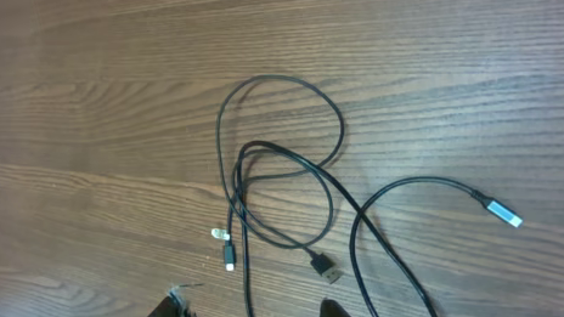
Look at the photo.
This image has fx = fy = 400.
Input: Quick sanity check: the surface at <197, 293> more than 30 in out from the camera?
Output: no
Input: Which is the more faraway one, the surface at <148, 142> or the surface at <389, 4>?
Output: the surface at <148, 142>
Input: I want to know how far the surface at <478, 225> is from the camera. In inches, please.
Output: 13.8 in
